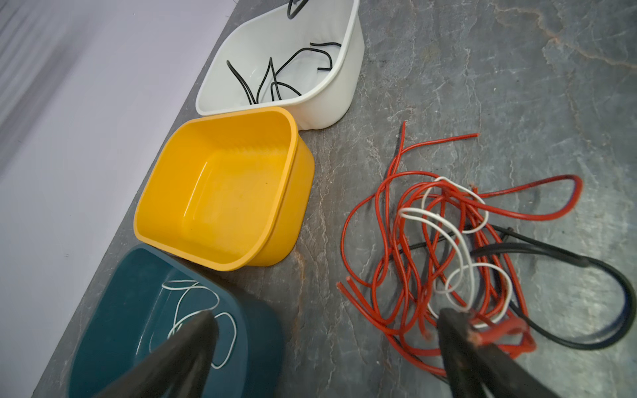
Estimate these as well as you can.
Ignoring sideways offset, the yellow bin at 222,206 is ahead of the fingertips along the gripper's pointing direction by 0.222 m.
Measured sideways from the fingers, the position of the dark teal rectangular plastic tub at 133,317 is 0.245 m to the left.
Taken left-right from the claw, the yellow bin at 222,206 is located 0.141 m to the left.
The arm's lateral step to align the jaws with the white bin at 273,36 is 0.073 m to the left.
In the camera picture, the vertical way to aim at the white bin at 273,36 is up.
The axial distance from the jaws to the dark teal rectangular plastic tub is 0.137 m.
